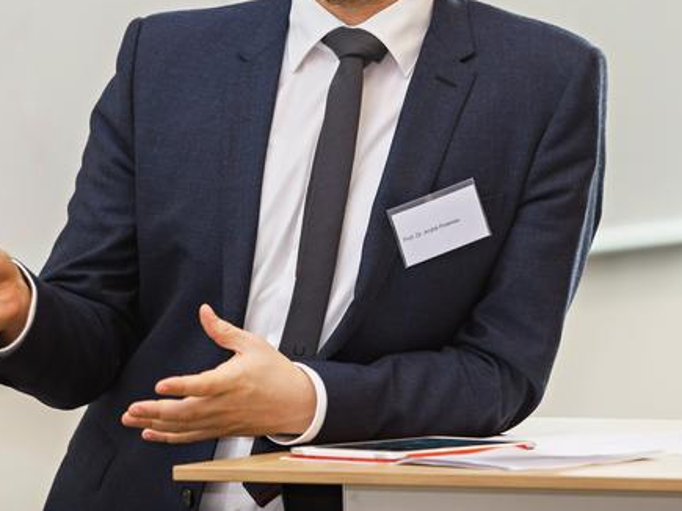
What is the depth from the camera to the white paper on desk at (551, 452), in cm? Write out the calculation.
Edges: (407, 463), (656, 444)
Physical size across the line of sight ≈ 21.7 cm
Apparent size = sqrt((656 - 407)^2 + (463 - 444)^2) = 250 px
Focal length ≈ 5410 px
Depth = focal length * physical size / apparent size = 5410 * 21.7 / 250 = 469.6 cm
